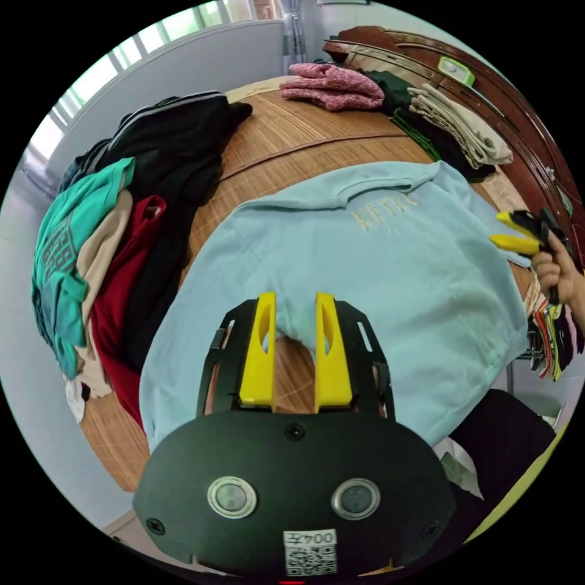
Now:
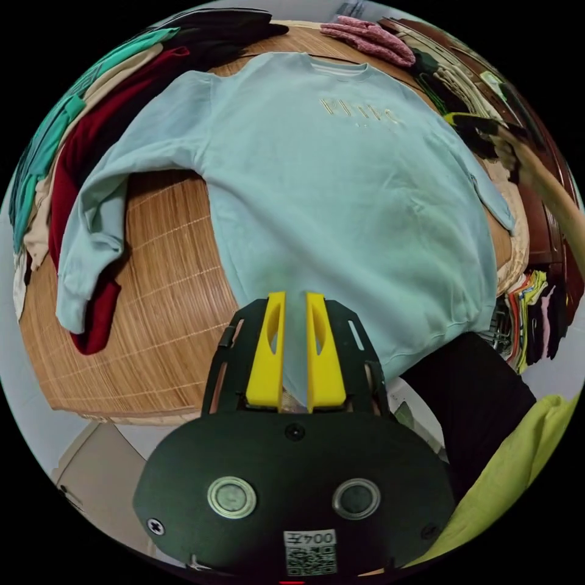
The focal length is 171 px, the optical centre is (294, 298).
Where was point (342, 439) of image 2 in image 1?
on the gripper
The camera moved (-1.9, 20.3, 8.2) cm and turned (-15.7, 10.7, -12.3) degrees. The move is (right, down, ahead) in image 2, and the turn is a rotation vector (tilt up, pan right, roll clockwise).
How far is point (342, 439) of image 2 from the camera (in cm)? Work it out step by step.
Same point in image 1: it moves with the camera, so can't triangulate
Depth ≈ 4.3 cm
